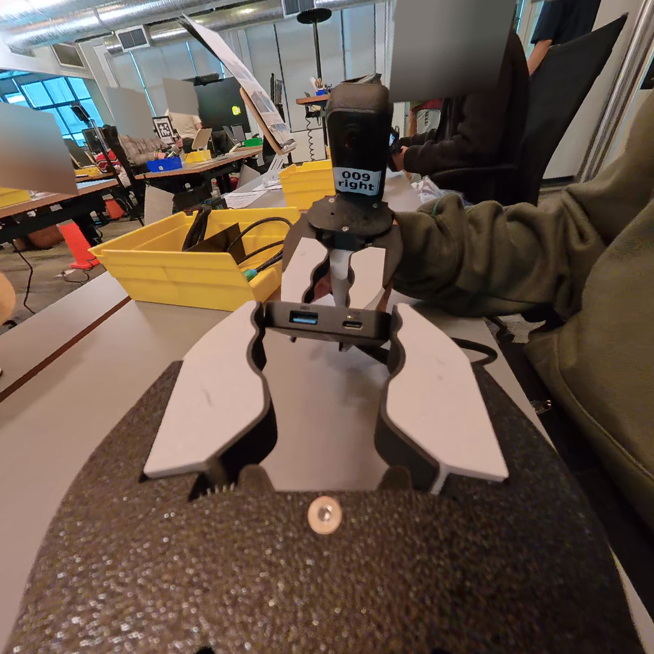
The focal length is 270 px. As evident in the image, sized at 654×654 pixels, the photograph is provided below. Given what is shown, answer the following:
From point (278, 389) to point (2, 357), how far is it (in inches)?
17.65

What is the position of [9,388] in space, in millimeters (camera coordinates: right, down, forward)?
(-407, 79, 351)

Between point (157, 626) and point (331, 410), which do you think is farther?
point (331, 410)

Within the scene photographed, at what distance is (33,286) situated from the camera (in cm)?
258.7

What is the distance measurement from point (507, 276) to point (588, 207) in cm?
10.3

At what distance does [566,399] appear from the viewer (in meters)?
0.248

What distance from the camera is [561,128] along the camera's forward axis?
0.841m

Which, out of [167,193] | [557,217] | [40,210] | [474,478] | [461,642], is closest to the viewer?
[461,642]

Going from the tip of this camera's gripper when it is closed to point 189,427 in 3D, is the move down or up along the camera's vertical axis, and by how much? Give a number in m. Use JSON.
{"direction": "down", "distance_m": 0.036}

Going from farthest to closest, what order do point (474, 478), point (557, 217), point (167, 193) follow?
point (167, 193)
point (557, 217)
point (474, 478)

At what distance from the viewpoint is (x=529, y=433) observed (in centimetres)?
6.8

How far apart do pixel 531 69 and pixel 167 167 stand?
3354mm

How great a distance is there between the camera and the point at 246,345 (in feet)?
0.315

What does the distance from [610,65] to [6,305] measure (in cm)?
430.6

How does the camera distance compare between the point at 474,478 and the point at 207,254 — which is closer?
the point at 474,478

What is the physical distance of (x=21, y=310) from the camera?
2206mm

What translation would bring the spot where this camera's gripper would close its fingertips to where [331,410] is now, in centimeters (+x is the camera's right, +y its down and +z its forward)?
(0.5, 9.1, 12.1)

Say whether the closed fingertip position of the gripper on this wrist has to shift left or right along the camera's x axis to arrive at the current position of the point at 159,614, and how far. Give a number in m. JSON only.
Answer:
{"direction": "left", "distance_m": 0.023}

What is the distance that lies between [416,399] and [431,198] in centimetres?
92.0

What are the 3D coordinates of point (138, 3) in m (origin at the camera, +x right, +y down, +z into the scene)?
(-2.922, -5.007, 4.252)

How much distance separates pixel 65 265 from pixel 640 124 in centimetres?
417.7

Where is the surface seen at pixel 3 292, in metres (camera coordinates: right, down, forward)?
(-0.381, -0.041, 0.324)

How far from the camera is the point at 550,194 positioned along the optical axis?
9.490 ft

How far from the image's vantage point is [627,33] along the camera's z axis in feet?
7.560

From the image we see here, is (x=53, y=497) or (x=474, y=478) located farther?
(x=53, y=497)

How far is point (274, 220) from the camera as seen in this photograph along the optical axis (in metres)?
0.526

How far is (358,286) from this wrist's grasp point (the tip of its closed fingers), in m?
0.068
